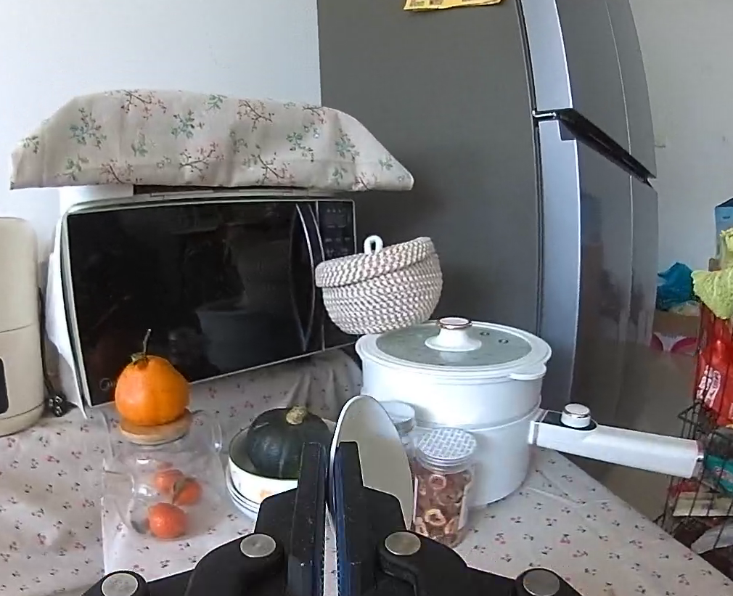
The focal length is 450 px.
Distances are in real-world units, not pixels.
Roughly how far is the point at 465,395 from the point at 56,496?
0.544 m

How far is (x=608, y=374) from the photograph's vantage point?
0.875 metres

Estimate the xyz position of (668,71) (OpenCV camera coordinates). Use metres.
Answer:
(2.151, -1.653, 2.318)

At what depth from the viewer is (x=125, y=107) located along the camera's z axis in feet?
1.472

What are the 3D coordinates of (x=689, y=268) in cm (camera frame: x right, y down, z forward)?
(212.4, -25.3, 236.5)

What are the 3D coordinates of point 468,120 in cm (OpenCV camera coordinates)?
(18.9, -32.7, 75.7)

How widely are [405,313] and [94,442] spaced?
17.88 inches

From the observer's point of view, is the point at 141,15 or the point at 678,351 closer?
the point at 141,15

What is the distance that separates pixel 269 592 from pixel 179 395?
403 mm

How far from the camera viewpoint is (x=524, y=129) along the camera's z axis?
2.236ft

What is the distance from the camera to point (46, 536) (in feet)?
1.380

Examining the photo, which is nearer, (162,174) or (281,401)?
(162,174)

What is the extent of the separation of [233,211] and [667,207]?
2982mm

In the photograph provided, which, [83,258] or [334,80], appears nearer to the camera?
[83,258]

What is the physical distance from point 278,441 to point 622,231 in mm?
836

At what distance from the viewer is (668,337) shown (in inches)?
89.85

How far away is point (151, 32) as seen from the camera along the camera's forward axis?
0.753 meters

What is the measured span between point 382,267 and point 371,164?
23.7 centimetres

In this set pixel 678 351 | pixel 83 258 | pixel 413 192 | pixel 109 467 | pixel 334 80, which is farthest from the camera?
pixel 678 351

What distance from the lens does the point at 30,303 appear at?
484 mm

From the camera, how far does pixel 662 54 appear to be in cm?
231.0

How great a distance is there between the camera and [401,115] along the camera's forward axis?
0.867 metres

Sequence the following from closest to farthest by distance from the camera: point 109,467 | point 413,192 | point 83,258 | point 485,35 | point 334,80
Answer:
point 109,467 → point 83,258 → point 485,35 → point 413,192 → point 334,80
